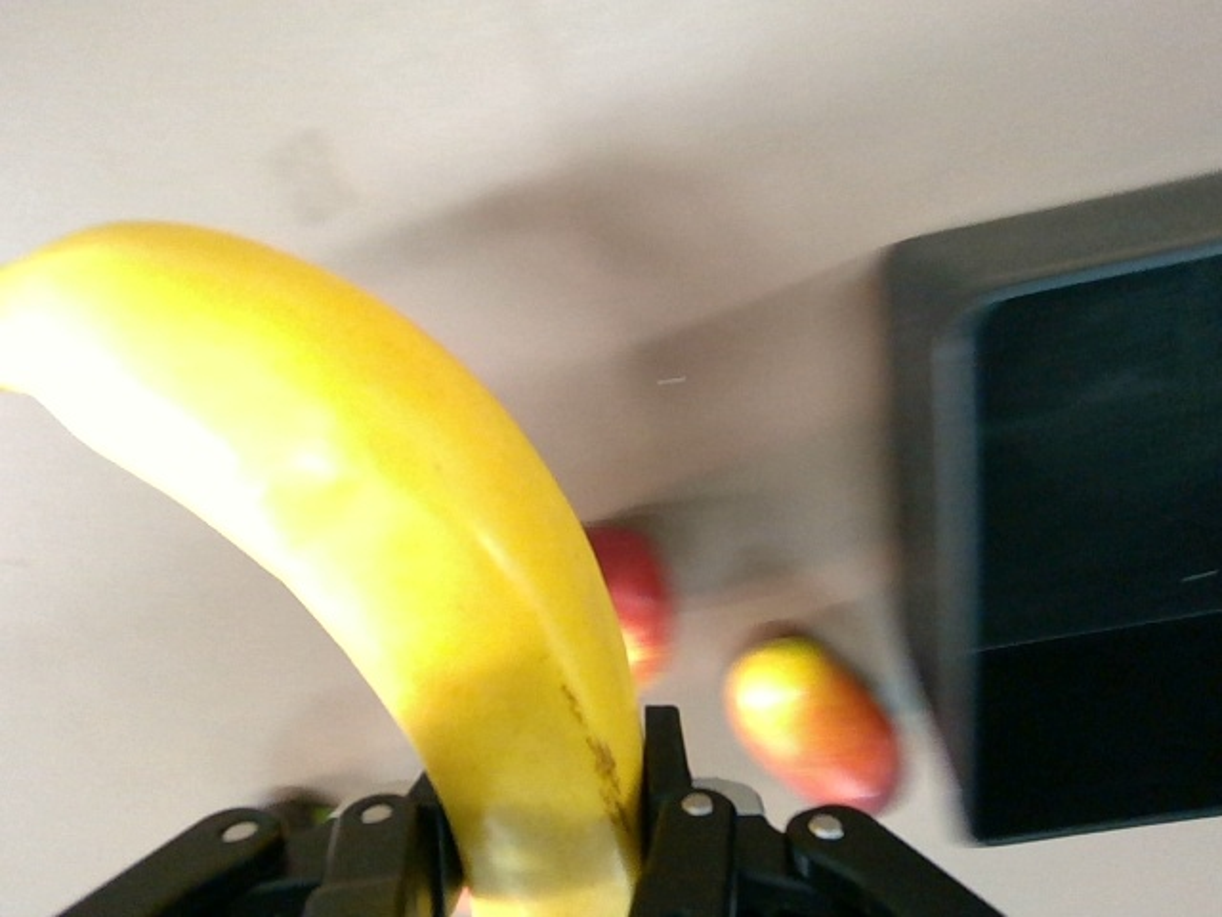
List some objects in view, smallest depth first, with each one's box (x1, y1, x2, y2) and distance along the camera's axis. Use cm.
- red apple: [586, 525, 674, 690]; 30.7 cm
- black plastic bin: [886, 176, 1222, 842]; 31.0 cm
- red apple: [724, 632, 899, 812]; 34.6 cm

